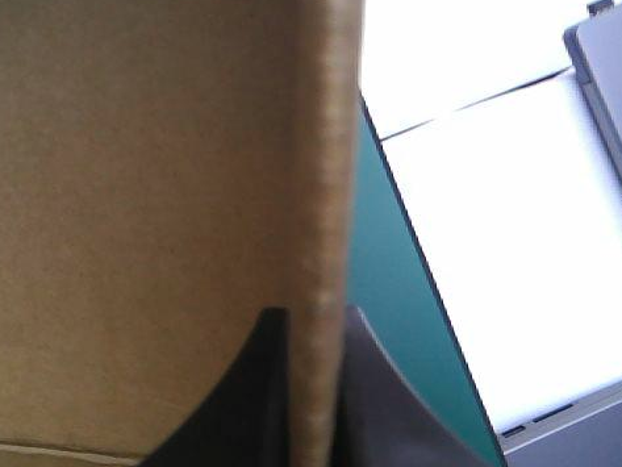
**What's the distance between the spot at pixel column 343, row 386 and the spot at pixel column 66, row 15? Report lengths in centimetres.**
Around 12.7 cm.

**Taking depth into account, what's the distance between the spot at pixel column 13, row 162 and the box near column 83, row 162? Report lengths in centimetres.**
Roughly 2.0 cm.

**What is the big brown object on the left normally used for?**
It is normally used for packing, storing or shipping things.

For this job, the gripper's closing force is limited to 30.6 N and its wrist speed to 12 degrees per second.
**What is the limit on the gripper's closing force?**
The closing force is limited to 30.6 N.

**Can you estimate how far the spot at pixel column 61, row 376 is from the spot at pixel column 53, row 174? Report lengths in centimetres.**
Around 6.4 cm.

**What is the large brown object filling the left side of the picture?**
A cardboard box

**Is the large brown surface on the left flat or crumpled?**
Flat

